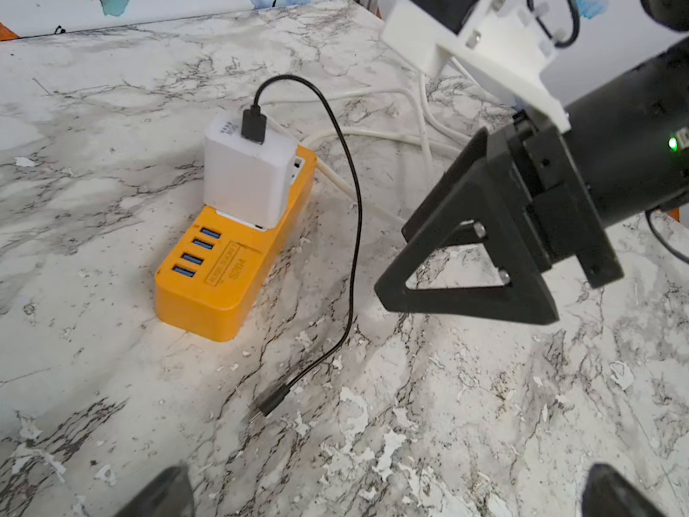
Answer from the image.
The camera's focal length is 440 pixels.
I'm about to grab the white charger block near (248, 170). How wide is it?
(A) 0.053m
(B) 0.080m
(A)
